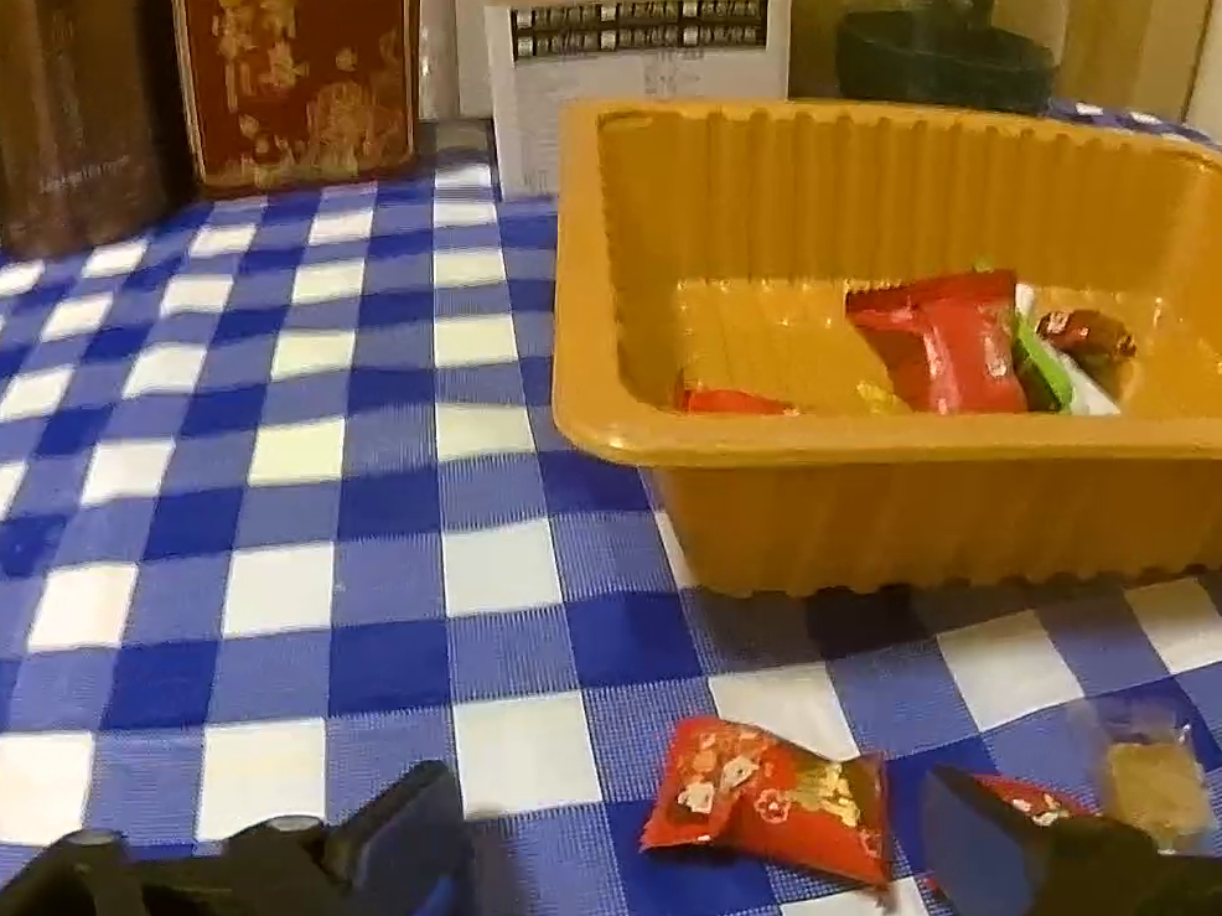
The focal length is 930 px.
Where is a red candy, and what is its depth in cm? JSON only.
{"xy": [740, 788], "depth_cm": 16.1}
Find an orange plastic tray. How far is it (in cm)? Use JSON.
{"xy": [678, 190], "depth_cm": 31.3}
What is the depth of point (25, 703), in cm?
17.4
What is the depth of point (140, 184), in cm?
35.3
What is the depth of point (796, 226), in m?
0.33
